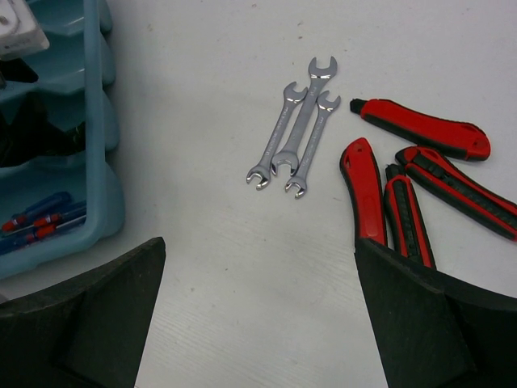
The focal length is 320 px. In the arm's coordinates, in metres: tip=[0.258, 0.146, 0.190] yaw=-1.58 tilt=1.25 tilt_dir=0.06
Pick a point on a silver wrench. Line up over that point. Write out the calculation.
Silver wrench: pixel (327, 107)
Going straight down, the gripper lands at: (304, 292)
Offset right in the picture ≈ 0.045 m
Offset up in the picture ≈ 0.225 m
Picture right, in the arm's axes = (cos(yaw), sin(yaw)) = (cos(-1.58), sin(-1.58)) = (-0.009, -1.000)
Picture up, in the arm's axes = (-sin(yaw), cos(yaw)) = (1.000, -0.009)
Move = offset right × picture right + offset up × picture up = 0.045 × (-0.009, -1.000) + 0.225 × (1.000, -0.009) = (0.225, -0.047) m
Target = tip + move = (0.258, 0.146) + (0.225, -0.047) = (0.483, 0.099) m
Distance to move = √(0.225² + (-0.047)²) = 0.230 m
Lined up to begin with (within 0.02 m)? 0.230 ≥ 0.02, so no
